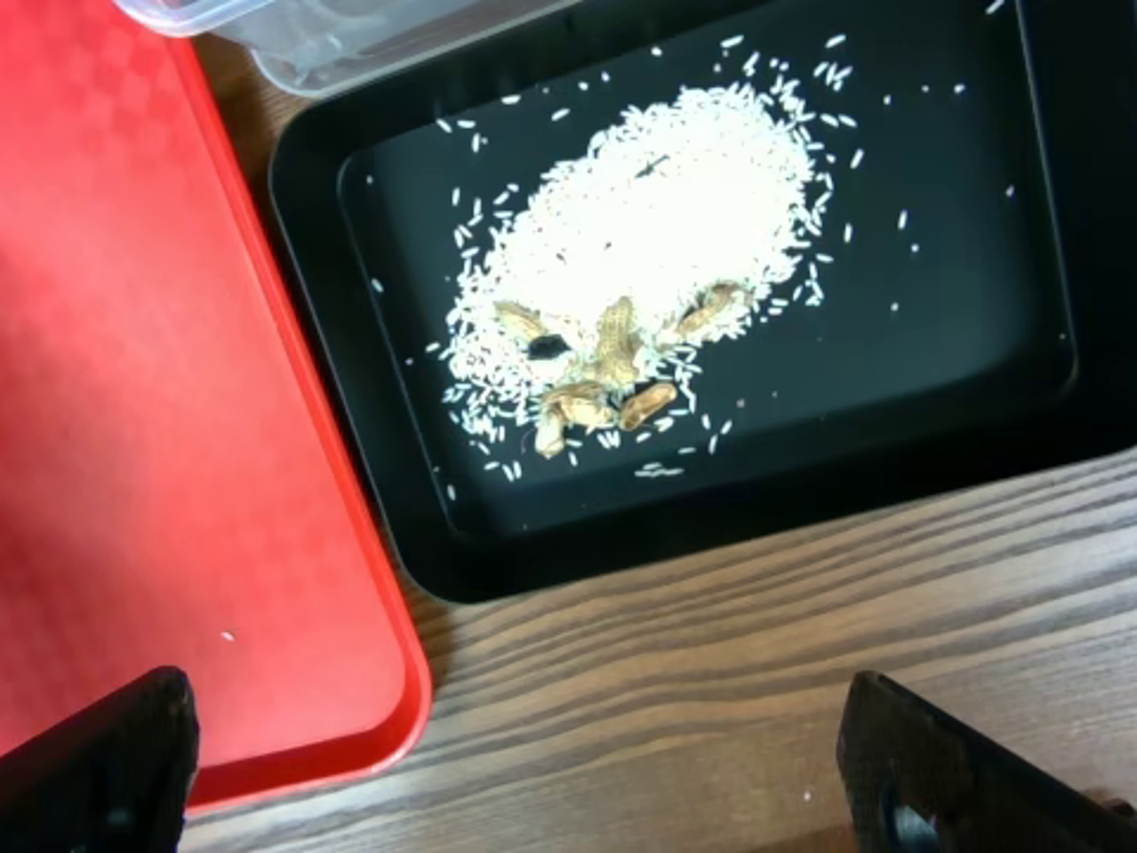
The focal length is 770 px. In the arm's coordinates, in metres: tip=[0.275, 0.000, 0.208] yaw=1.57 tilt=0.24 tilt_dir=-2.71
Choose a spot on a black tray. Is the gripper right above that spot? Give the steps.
Black tray: at (1015, 377)
Going straight down, the gripper lands at: (573, 406)
Offset right in the image: about 0.162 m
Offset up in the image: about 0.013 m
Image right, in the arm's axes = (cos(yaw), sin(yaw)) = (cos(1.57), sin(1.57)) = (0.001, 1.000)
Image up, in the arm's axes = (-sin(yaw), cos(yaw)) = (-1.000, 0.001)
Move = offset right * image right + offset up * image up = 0.162 * (0.001, 1.000) + 0.013 * (-1.000, 0.001) = (-0.013, 0.162) m
New position = tip + move = (0.275, 0.000) + (-0.013, 0.162) = (0.262, 0.162) m
Length of the move = sqrt((-0.013)^2 + 0.162^2) = 0.163 m
Lined up (within 0.02 m)? 0.163 >= 0.02, so no
